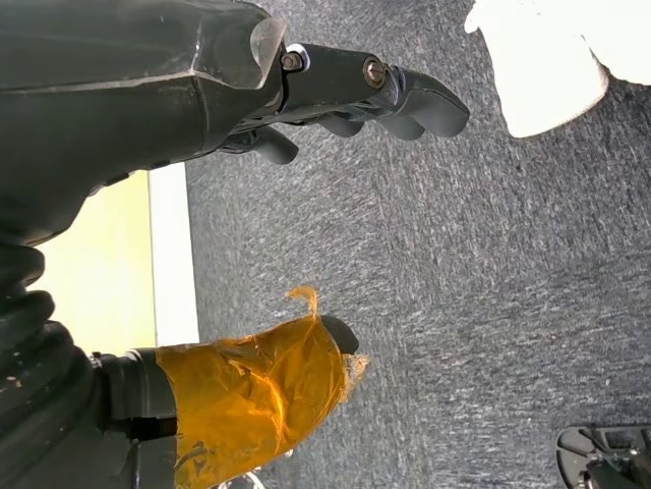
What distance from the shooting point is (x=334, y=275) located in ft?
2.995

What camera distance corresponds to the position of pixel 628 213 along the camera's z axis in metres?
0.504

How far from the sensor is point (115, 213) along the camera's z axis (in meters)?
1.342

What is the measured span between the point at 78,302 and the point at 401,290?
936 millimetres

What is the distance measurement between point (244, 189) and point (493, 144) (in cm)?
73.3

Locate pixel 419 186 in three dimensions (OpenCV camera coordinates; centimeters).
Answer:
(16.3, -9.9, 75.3)

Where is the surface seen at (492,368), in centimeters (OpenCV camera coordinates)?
(24.7, 18.3, 63.2)

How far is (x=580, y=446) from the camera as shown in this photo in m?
0.516

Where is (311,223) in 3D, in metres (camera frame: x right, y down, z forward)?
(-0.029, -0.046, 0.976)

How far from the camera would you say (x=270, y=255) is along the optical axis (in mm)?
1102

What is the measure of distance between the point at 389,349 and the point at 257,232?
0.515 meters

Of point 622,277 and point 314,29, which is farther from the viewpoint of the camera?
point 314,29

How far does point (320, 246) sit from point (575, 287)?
52.6cm

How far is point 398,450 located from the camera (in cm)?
76.3

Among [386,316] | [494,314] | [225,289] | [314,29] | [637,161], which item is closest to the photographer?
[637,161]

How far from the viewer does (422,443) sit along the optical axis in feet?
2.369

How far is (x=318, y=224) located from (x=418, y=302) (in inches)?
12.27

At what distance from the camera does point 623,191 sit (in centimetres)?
51.0

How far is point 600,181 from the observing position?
1.740 ft

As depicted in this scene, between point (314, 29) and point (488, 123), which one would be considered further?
point (314, 29)

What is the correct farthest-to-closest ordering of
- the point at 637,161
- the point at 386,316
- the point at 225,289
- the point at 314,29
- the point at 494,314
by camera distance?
the point at 225,289, the point at 314,29, the point at 386,316, the point at 494,314, the point at 637,161

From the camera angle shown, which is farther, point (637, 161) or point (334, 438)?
point (334, 438)

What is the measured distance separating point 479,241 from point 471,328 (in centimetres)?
13.3
